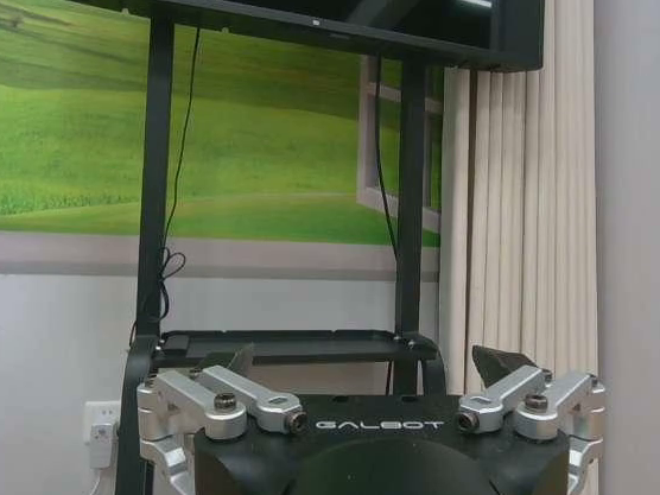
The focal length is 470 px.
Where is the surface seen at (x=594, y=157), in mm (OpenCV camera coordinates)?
(623, -213, 1076)

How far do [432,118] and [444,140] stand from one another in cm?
9.3

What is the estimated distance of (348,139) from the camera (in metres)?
1.097

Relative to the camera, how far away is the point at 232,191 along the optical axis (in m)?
1.036

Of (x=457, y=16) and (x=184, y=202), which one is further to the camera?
(x=184, y=202)

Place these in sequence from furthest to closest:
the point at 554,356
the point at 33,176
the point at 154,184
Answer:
the point at 554,356 > the point at 33,176 > the point at 154,184

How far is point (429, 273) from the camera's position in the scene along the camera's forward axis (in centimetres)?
113.9

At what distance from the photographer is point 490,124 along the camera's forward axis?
3.361ft

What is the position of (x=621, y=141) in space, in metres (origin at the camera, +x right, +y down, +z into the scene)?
(0.673, -0.244, 1.050)

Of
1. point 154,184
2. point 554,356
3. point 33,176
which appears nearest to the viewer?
point 154,184

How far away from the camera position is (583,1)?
1.076m

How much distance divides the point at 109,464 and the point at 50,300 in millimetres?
350

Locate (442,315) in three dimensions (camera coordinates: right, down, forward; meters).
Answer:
(0.258, 0.155, 1.064)

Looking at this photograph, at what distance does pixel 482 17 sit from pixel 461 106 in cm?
18.2

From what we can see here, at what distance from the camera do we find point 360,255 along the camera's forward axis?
1.101 meters

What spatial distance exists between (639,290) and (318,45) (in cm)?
86.2

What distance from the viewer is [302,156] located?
1.072 meters

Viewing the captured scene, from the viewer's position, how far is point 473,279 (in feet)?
3.298

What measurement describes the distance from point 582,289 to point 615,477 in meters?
0.443

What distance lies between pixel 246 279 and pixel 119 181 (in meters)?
0.336

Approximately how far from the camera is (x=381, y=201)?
3.655ft

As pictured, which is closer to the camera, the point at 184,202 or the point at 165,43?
the point at 165,43
